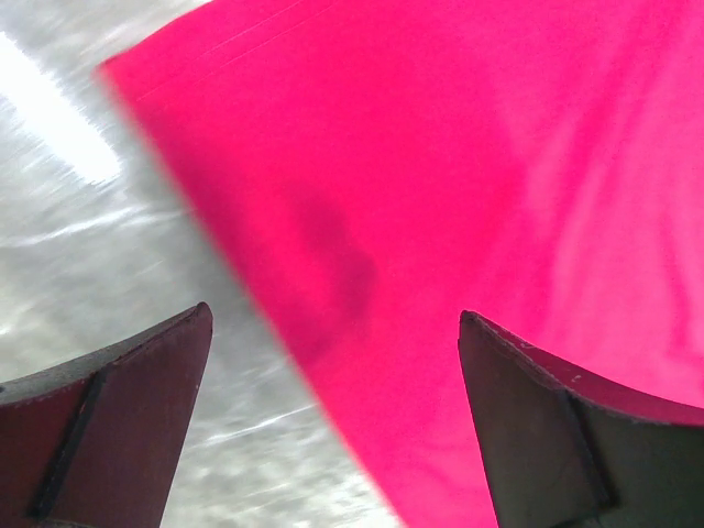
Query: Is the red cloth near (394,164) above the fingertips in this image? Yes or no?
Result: yes
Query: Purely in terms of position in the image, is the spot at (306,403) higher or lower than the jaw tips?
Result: lower
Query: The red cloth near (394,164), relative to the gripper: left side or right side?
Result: right
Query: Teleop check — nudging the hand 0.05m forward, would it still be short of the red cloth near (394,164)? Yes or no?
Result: yes
